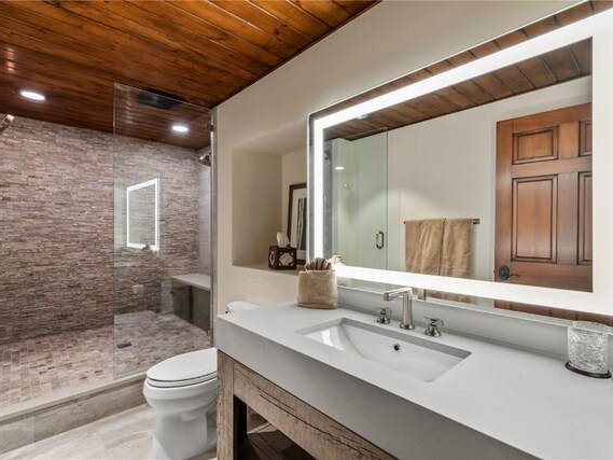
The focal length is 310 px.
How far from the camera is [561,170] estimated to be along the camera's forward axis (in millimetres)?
1000

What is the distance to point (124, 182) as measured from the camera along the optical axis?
229cm

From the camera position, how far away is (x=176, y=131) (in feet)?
8.55

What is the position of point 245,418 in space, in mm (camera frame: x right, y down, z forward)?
(-247, 753, 1243)

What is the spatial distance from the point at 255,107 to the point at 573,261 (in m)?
1.92

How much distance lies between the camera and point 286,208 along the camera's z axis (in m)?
2.53

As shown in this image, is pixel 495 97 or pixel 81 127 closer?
pixel 495 97

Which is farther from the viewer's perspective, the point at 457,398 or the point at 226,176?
the point at 226,176

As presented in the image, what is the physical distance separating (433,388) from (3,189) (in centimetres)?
392

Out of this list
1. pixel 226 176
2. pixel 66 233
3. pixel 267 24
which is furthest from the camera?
pixel 66 233

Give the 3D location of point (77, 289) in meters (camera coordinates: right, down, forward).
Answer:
(-2.49, 0.64, 3.30)

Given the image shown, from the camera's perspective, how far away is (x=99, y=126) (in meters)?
3.28

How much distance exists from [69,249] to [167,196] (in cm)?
161

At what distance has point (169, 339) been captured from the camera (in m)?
2.57

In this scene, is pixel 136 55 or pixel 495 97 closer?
pixel 495 97

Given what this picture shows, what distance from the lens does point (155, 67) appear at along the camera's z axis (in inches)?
79.6

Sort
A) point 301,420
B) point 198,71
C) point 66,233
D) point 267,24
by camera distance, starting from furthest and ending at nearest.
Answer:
point 66,233
point 198,71
point 267,24
point 301,420

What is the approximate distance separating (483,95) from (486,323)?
0.82m

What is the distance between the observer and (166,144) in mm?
2581

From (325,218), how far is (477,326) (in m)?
0.92

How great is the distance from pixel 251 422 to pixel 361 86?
5.04ft

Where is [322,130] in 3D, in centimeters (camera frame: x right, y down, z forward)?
(9, -56, 177)

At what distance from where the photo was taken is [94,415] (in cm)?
200
